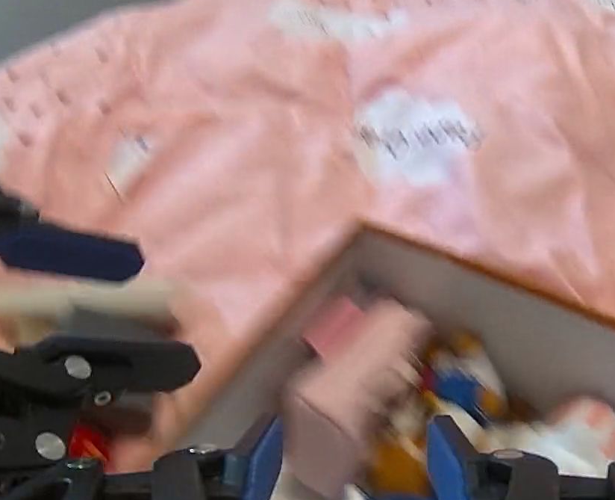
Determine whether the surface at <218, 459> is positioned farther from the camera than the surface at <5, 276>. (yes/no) No.
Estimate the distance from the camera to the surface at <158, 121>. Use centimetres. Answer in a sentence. The surface at <158, 121> sits about 57.3 centimeters away.
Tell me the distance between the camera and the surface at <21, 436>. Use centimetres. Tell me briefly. Somewhere near 10.4 centimeters.
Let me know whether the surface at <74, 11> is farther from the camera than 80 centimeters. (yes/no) Yes.
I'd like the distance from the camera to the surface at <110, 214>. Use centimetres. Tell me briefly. Somewhere near 48.6 centimeters.
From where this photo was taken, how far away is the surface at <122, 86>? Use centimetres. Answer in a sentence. The camera is 60.0 centimeters from the surface at <122, 86>.
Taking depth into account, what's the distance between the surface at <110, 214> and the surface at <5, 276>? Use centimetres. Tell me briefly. Close to 11.2 centimeters.
